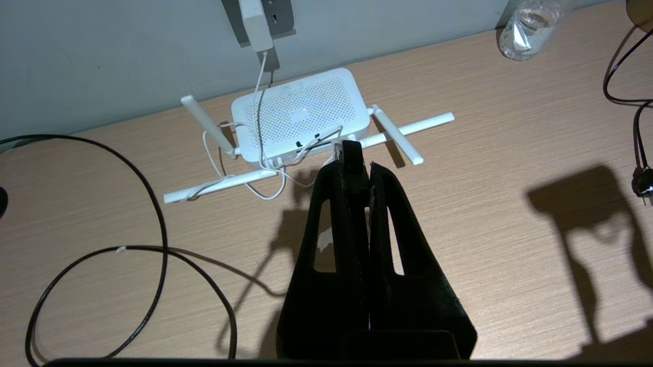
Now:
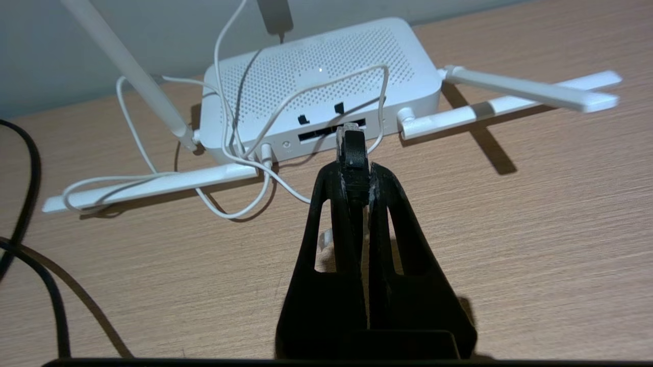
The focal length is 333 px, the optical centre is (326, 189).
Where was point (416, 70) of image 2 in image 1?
[356, 112]
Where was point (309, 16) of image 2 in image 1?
[291, 63]
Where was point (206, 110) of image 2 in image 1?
[240, 136]
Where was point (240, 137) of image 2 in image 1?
[266, 155]
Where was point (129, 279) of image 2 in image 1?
[217, 232]
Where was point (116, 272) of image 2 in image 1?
[209, 229]
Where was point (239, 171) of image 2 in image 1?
[267, 173]
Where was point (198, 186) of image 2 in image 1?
[246, 182]
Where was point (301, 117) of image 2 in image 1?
[297, 142]
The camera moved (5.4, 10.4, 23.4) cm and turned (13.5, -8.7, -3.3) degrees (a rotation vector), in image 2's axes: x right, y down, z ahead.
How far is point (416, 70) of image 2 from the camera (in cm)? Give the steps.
In image 1: (356, 112)
Lens distortion: small
With the camera's turn undone = (356, 112) rotated by (-13.5, 8.7, 3.3) degrees = (409, 194)
Shift in y = 194 − 70 = 124 px
Pixels from centre = 194 − 189 = 5 px
Depth = (focal length × move down − pixels from centre × move ahead) / shift = (333 × 10.4 − 5 × 23.4) / 124 = (3463.2 − 117) / 124 = 3346.2 / 124 = 27.0 cm
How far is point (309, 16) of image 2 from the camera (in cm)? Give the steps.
In image 1: (291, 63)
Lens distortion: small
With the camera's turn undone = (291, 63) rotated by (-13.5, 8.7, 3.3) degrees = (347, 147)
Shift in y = 147 − 16 = 131 px
Pixels from centre = 147 − 189 = -42 px
Depth = (focal length × move down − pixels from centre × move ahead) / shift = (333 × 10.4 − (-42) × 23.4) / 131 = (3463.2 − (-982.8)) / 131 = 4446 / 131 = 33.9 cm
